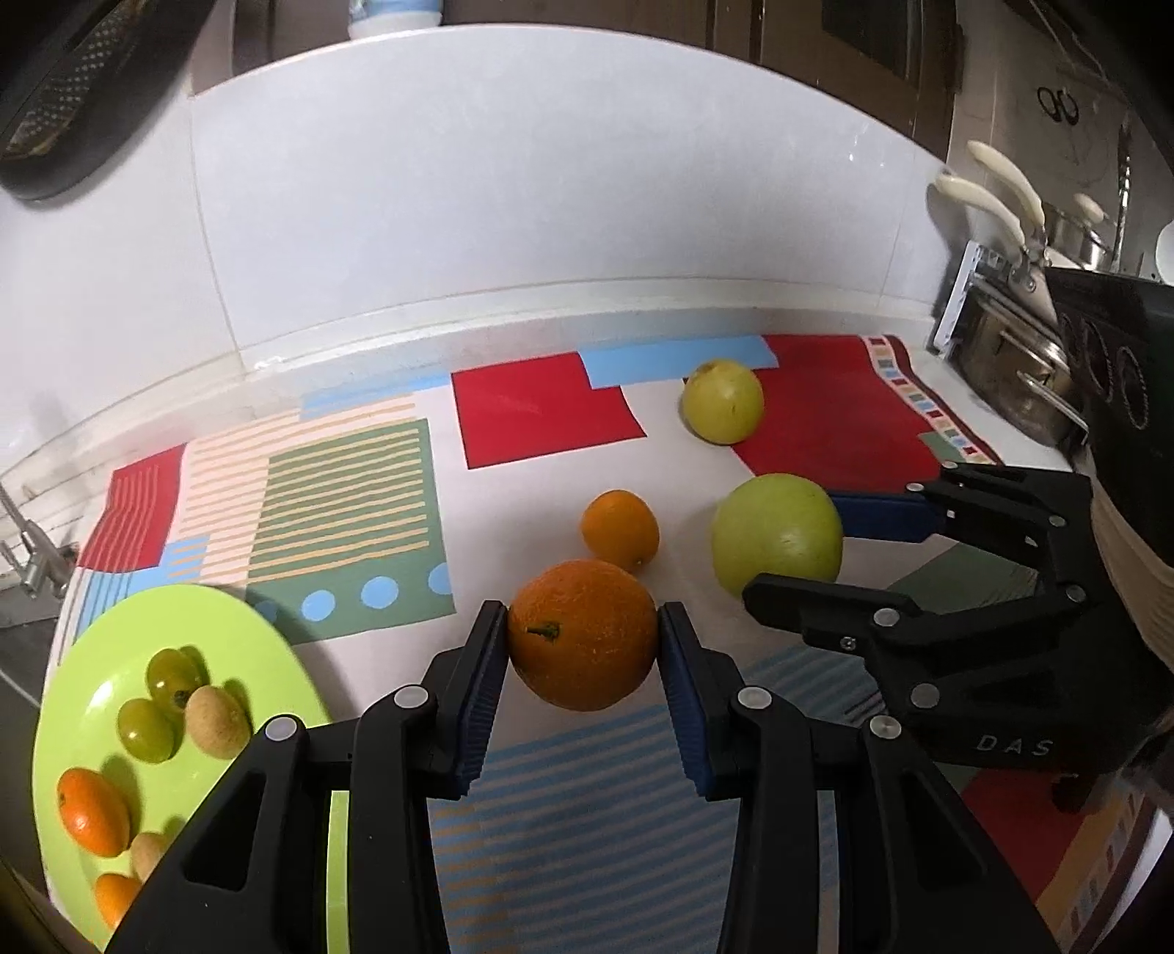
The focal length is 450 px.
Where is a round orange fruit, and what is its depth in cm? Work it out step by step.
Location: (580, 621)
Opposite edges: (508, 635), (657, 635)
Size in pixels = 657 - 508 = 149 px
Actual size ≈ 3.7 cm
Distance from the camera = focal length × actual size / size in pixels = 450 × 3.7 / 149 = 11.2 cm
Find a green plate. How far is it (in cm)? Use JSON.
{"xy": [246, 654], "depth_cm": 13.5}
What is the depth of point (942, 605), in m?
0.18
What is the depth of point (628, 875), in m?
0.11
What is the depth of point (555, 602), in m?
0.11
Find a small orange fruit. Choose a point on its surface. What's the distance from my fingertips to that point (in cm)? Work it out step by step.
Where the fingertips would meet: pixel (580, 616), depth ≈ 13.1 cm
Small orange fruit: pixel (617, 525), depth ≈ 18.4 cm
Ahead = object depth - fingertip depth = 18.4 - 13.1 = 5.3 cm
Right of the fingertips ≈ 1.5 cm
Down from the fingertips ≈ -2.4 cm
Straight-line distance = √(ahead² + right² + down²) = √(5.3² + 1.5² + (-2.4)²) = 6.0 cm
